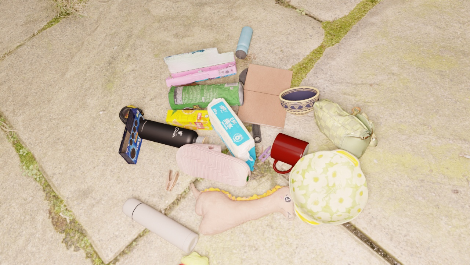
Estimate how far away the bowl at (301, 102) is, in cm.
97.5
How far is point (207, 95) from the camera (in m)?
0.97
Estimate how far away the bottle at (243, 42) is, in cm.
114.6
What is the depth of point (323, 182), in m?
0.81
